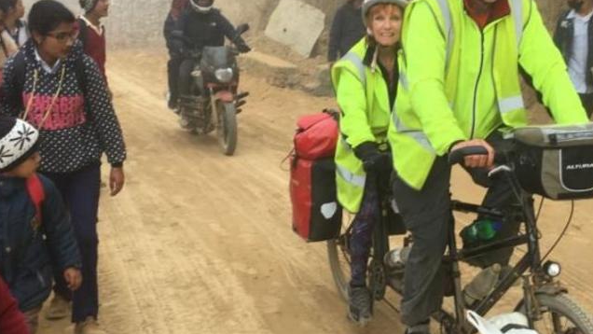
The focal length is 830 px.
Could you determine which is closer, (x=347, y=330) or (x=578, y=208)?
(x=347, y=330)

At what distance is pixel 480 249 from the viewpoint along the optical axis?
404cm

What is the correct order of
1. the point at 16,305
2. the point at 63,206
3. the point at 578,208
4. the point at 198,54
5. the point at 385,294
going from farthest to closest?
the point at 198,54 → the point at 578,208 → the point at 385,294 → the point at 63,206 → the point at 16,305

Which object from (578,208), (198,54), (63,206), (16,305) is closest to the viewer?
(16,305)

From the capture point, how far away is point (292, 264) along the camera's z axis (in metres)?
6.27

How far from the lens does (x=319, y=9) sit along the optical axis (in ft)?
57.1

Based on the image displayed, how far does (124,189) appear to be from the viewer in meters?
8.44

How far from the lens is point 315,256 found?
21.2 ft

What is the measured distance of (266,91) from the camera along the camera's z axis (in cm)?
1424

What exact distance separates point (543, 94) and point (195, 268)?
3.29 meters

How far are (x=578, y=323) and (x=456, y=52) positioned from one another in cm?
134

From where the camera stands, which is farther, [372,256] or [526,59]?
[372,256]

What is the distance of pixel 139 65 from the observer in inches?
719

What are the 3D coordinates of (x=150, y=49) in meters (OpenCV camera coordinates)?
(-3.59, -2.88, 20.70)

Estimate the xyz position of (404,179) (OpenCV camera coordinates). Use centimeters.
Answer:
(52, 6, 396)

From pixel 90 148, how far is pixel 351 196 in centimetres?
155

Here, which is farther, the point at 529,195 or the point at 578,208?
the point at 578,208

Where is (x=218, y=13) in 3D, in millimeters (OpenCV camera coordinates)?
(-1017, -2014, 10971)

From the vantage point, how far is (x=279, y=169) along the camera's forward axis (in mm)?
9136

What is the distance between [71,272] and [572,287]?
3372mm

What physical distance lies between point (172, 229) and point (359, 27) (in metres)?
5.30

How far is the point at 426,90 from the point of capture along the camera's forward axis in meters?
3.62

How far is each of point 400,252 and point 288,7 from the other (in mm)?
13989
